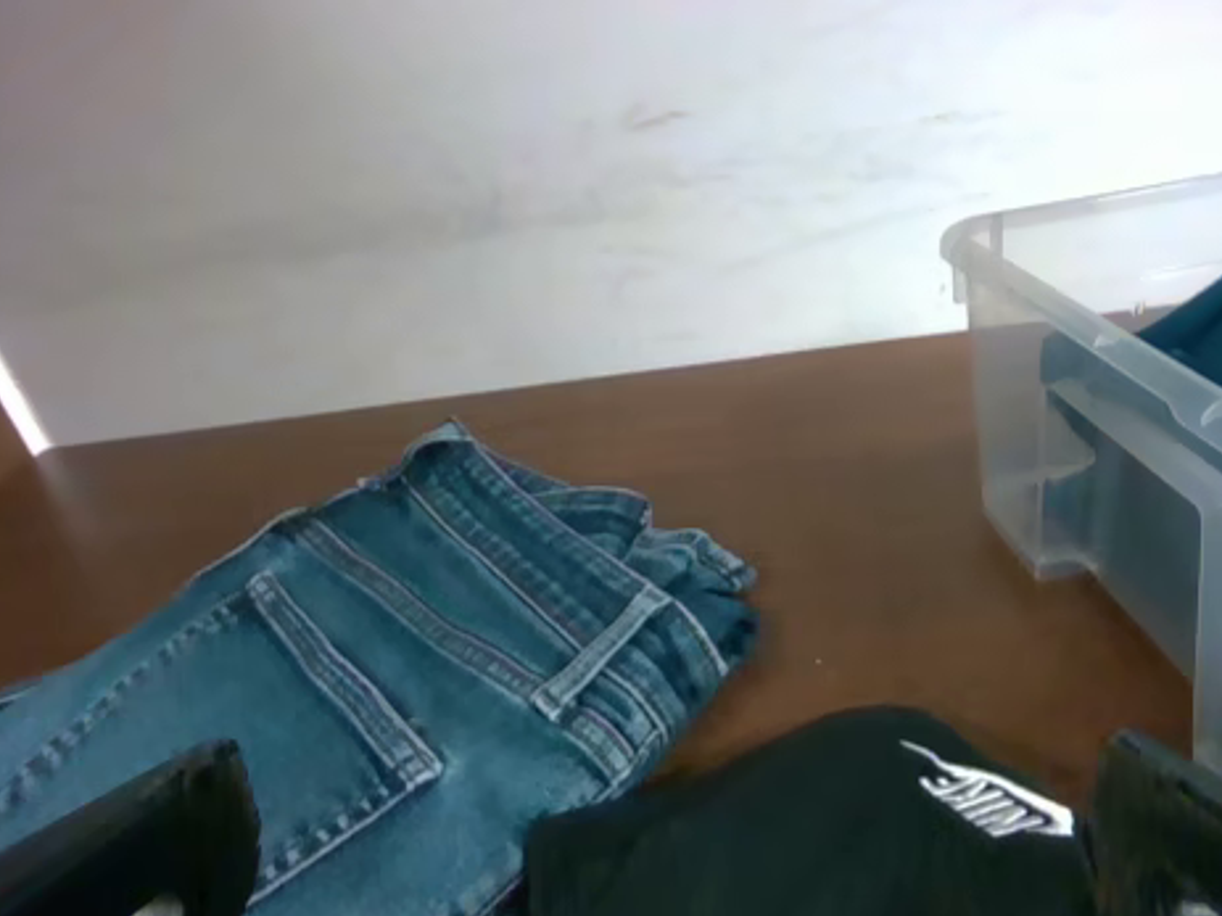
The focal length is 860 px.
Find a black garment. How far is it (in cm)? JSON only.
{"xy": [814, 848], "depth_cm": 22.6}
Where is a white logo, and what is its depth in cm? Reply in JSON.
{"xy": [977, 793], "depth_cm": 22.7}
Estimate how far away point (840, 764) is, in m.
0.25
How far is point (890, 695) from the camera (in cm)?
32.6
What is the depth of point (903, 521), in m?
0.42
